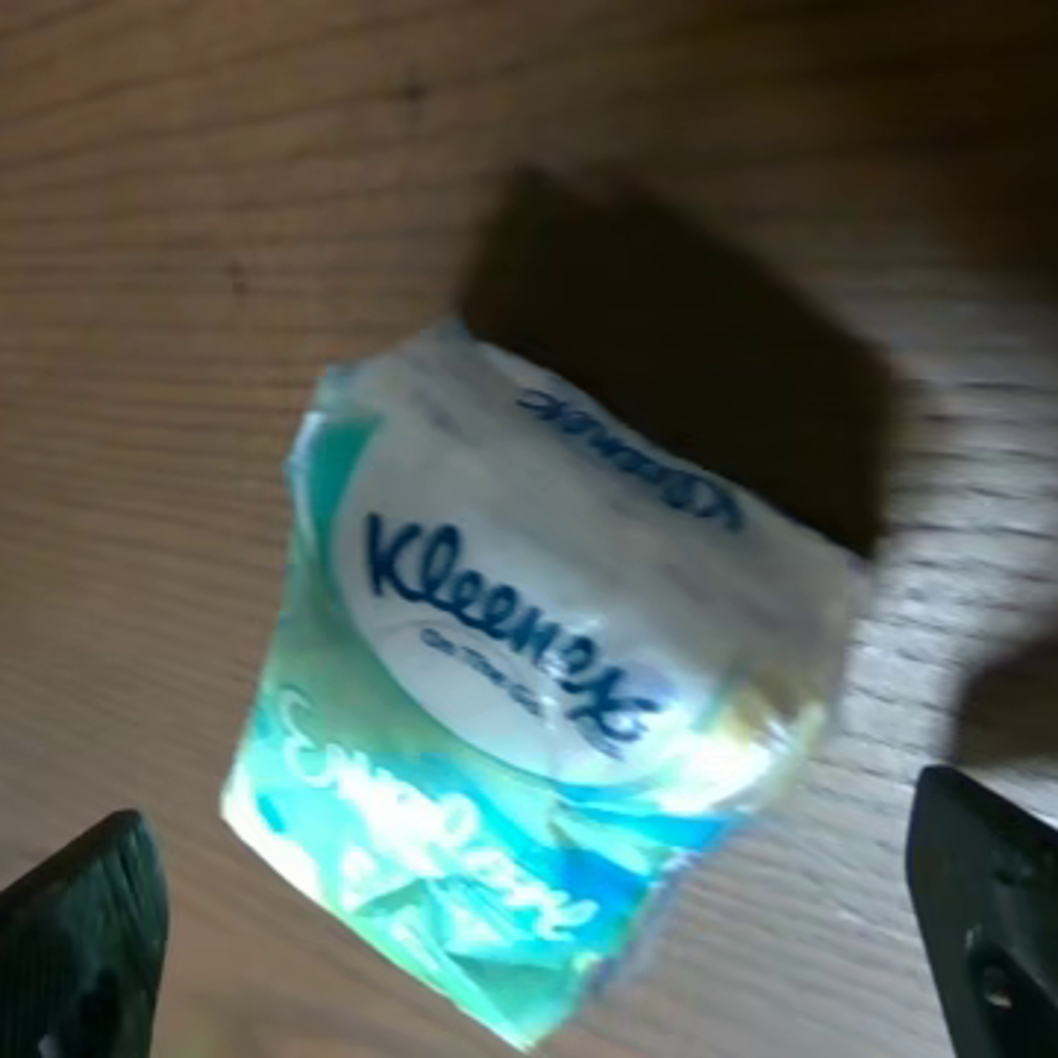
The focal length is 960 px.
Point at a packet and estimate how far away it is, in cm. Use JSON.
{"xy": [551, 680], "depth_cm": 8.3}
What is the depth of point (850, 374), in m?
0.09
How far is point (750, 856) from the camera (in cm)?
12.2
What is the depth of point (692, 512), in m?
0.09
